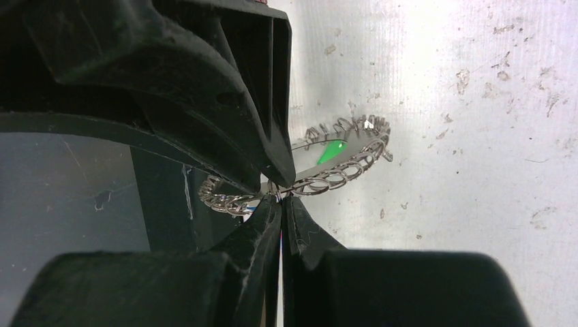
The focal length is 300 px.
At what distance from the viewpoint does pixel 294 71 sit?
29.6cm

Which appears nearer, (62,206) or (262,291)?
(262,291)

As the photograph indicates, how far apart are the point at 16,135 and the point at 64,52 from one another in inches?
18.96

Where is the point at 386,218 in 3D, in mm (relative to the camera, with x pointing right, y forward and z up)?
(105, 311, -58)

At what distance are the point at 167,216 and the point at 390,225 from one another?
268 millimetres

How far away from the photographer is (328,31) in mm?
280

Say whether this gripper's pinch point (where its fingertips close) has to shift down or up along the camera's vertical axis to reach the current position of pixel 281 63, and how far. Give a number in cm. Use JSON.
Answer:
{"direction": "up", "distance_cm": 6.4}

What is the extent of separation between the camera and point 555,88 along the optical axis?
25.0 cm

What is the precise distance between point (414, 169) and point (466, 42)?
12.2cm

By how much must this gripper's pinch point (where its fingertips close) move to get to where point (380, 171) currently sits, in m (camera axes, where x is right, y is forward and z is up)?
(0.098, 0.151, 0.010)

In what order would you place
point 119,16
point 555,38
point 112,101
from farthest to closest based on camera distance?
point 555,38
point 112,101
point 119,16

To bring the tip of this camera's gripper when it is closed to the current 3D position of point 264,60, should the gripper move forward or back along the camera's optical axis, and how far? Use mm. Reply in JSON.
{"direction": "back", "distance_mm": 34}

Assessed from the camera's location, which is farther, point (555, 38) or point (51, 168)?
point (51, 168)

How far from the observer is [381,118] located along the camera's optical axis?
28.8cm

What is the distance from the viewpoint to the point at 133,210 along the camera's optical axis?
384mm

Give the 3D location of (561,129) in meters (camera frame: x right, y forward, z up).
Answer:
(0.242, 0.257, 0.029)

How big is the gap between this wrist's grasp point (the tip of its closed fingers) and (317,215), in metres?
0.19

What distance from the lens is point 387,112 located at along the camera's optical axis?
0.29 metres

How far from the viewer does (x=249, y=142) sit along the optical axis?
10.8 cm

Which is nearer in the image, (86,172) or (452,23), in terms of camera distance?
(452,23)

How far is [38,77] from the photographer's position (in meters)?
0.07

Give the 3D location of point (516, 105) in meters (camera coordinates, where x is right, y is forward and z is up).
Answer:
(0.204, 0.260, 0.051)

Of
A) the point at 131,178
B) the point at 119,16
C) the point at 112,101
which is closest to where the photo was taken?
the point at 119,16

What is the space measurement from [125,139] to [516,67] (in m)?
0.31

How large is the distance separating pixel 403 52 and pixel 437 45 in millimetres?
28

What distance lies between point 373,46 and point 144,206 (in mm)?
327

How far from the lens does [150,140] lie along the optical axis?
0.10 meters
